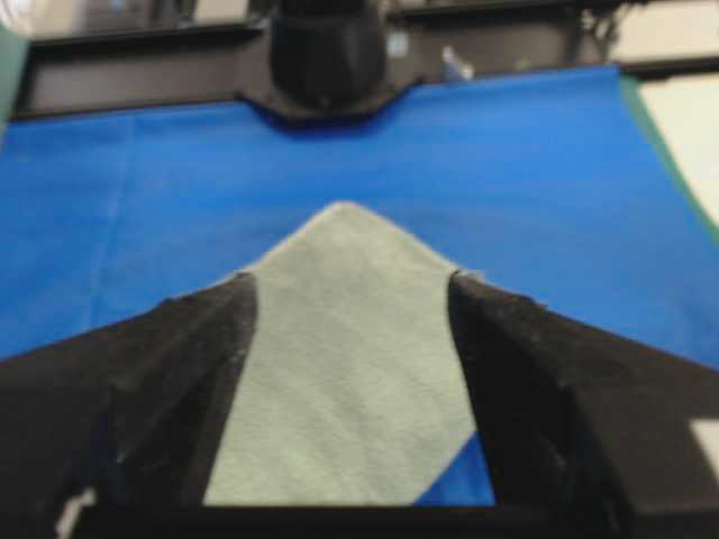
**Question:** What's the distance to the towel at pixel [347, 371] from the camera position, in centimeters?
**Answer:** About 44.7 cm

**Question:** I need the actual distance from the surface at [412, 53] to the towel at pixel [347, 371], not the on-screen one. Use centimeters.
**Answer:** About 44.2 cm

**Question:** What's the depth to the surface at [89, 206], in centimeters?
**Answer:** About 65.6 cm

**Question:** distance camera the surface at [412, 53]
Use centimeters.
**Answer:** About 76.9 cm

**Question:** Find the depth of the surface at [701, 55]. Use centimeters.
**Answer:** About 75.1 cm

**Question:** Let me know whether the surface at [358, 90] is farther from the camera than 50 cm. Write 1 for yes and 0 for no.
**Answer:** 1

